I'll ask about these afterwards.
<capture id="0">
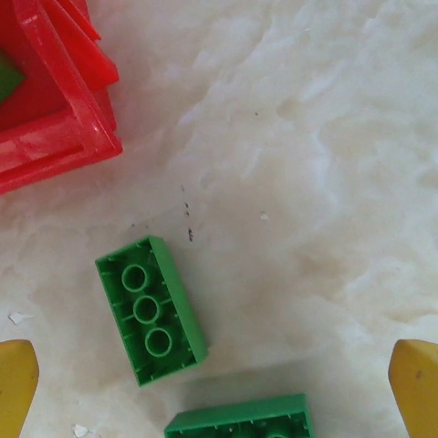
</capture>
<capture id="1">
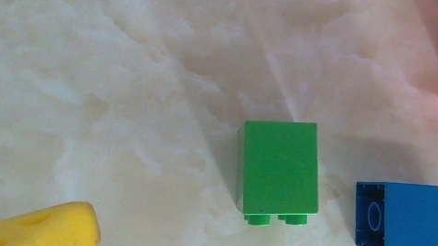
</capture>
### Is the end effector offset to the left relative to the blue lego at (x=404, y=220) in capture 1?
Yes.

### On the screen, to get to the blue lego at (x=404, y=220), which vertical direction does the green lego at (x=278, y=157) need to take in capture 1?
Down.

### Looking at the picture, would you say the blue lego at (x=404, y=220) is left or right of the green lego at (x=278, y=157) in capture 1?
Right.

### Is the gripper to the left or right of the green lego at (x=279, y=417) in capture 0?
Left.

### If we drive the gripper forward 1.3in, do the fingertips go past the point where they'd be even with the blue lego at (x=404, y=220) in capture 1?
No.

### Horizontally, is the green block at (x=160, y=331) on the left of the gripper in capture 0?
Yes.

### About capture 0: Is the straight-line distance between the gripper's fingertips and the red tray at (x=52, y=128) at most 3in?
No.

